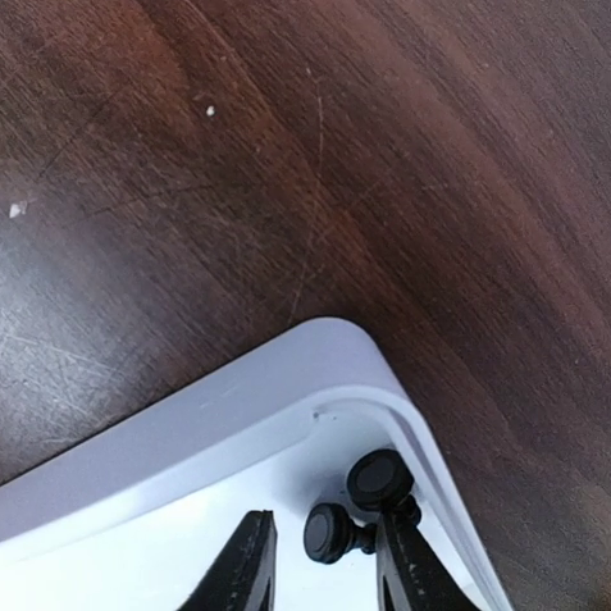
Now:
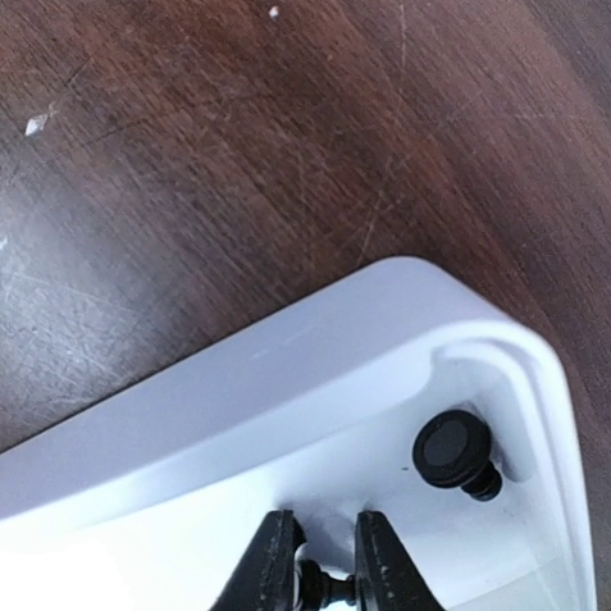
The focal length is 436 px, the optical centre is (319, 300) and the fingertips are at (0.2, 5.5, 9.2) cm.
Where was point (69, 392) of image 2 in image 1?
[57, 433]
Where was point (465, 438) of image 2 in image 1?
[392, 472]
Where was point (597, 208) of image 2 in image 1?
[503, 261]
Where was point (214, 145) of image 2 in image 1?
[166, 230]
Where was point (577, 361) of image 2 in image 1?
[493, 394]
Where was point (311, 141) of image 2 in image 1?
[245, 224]
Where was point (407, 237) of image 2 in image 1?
[329, 300]
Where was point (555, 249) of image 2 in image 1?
[463, 300]
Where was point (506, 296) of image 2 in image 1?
[420, 343]
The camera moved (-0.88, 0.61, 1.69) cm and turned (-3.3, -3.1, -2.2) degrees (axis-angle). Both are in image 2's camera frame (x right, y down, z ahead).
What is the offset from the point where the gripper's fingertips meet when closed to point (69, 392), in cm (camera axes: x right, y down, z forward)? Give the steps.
In image 1: (57, 433)
Lens distortion: too large to triangulate
Estimated depth ≈ 8.7 cm
Right of the camera ≈ -5.7 cm
Down from the camera ≈ 2.1 cm
From the fingertips = (right, down, depth) - fingertips = (-5.7, 2.1, 8.7) - (0.2, 5.5, 9.2) = (-5.9, -3.4, -0.5) cm
Between the fingers? no
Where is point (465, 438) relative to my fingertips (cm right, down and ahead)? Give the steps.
In image 1: (392, 472)
Lens distortion: too large to triangulate
Estimated depth ≈ 7.8 cm
Right of the camera ≈ 2.8 cm
Down from the camera ≈ 2.7 cm
From the fingertips = (right, down, depth) - fingertips = (2.8, 2.7, 7.8) - (0.2, 5.5, 9.2) = (2.6, -2.8, -1.4) cm
Between the fingers? no
